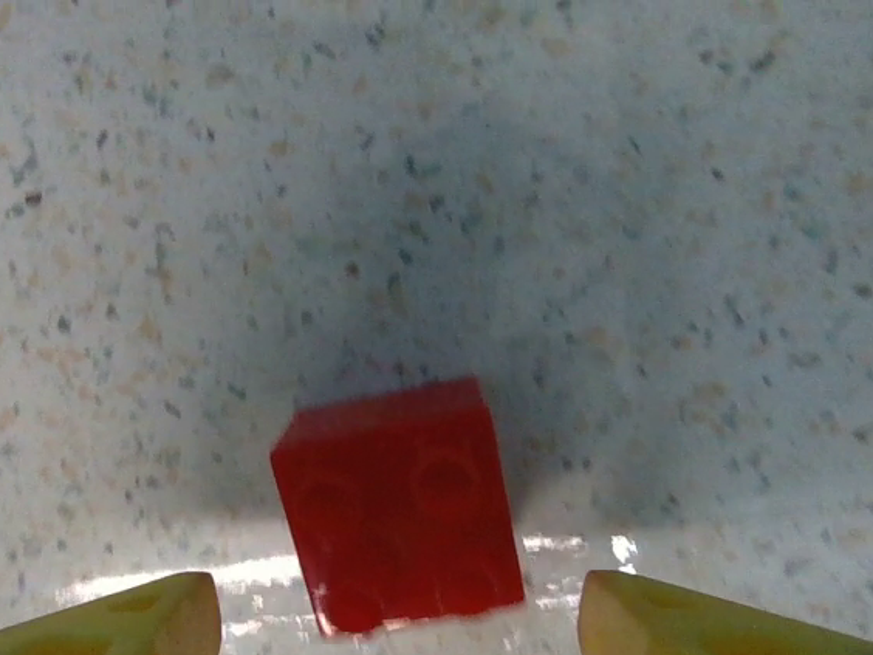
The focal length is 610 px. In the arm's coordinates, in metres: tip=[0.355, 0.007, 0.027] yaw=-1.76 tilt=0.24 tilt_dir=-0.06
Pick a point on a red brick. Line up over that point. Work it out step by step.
Red brick: at (401, 504)
Where the gripper would land: (398, 602)
Offset right in the picture ≈ 0.000 m
Offset up in the picture ≈ 0.019 m
Picture right, in the arm's axes = (cos(yaw), sin(yaw)) = (cos(-1.76), sin(-1.76)) = (-0.188, -0.982)
Picture up, in the arm's axes = (-sin(yaw), cos(yaw)) = (0.982, -0.188)
Move = offset right * picture right + offset up * picture up = 0.000 * (-0.188, -0.982) + 0.019 * (0.982, -0.188) = (0.019, -0.004) m
Target = tip + move = (0.355, 0.007) + (0.019, -0.004) = (0.374, 0.003) m
Length of the move = sqrt(0.019^2 + (-0.004)^2) = 0.019 m
Lined up to begin with (within 0.02 m)? 0.019 < 0.02, so yes
